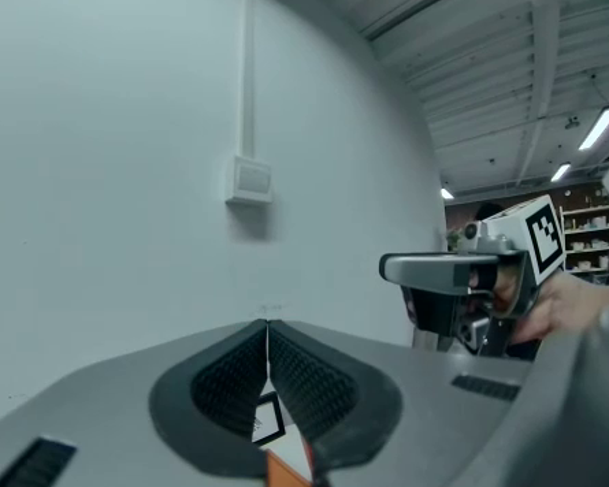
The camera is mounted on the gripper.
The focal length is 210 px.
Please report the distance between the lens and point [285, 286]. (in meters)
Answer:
0.476m
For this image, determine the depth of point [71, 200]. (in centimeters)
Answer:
18.7cm
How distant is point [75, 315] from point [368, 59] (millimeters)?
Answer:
1639mm
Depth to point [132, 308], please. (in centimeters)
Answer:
25.7cm
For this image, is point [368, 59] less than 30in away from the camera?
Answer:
no
